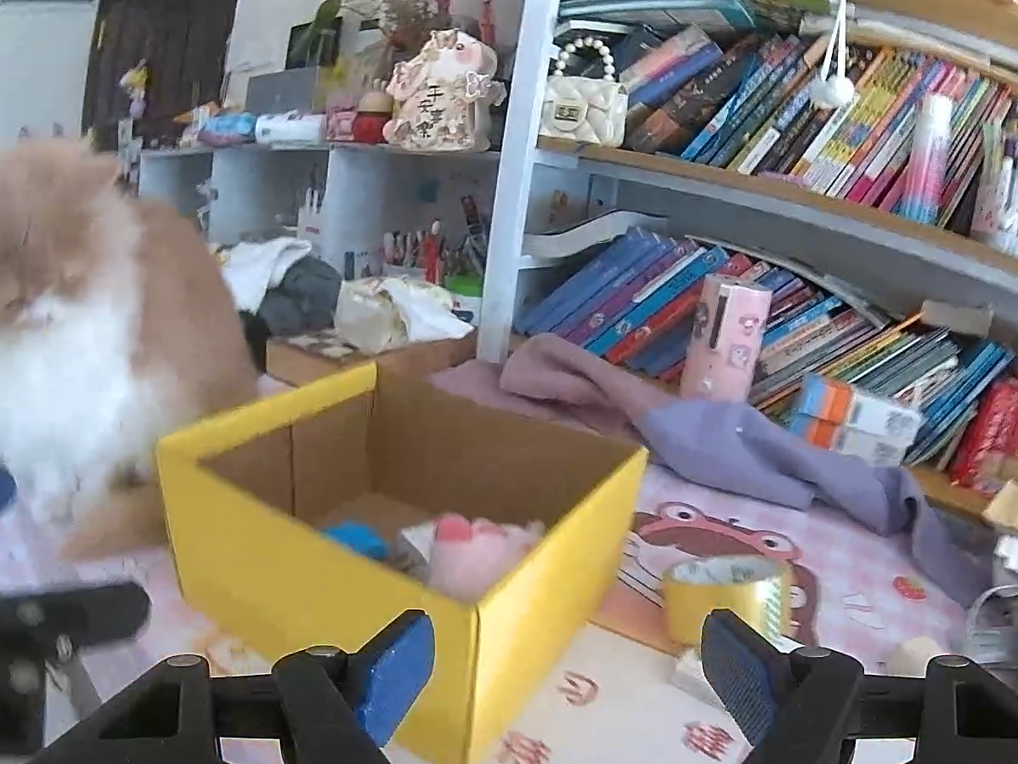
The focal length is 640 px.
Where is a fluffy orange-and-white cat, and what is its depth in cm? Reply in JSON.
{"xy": [77, 328], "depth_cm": 32.7}
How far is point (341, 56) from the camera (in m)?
1.139
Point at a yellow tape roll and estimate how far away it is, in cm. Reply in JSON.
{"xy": [748, 585], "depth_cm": 38.8}
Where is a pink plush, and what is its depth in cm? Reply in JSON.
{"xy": [469, 558], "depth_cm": 36.3}
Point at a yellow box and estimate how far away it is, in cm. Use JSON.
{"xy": [370, 444], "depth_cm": 52.8}
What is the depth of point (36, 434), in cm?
34.6
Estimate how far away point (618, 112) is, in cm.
70.2
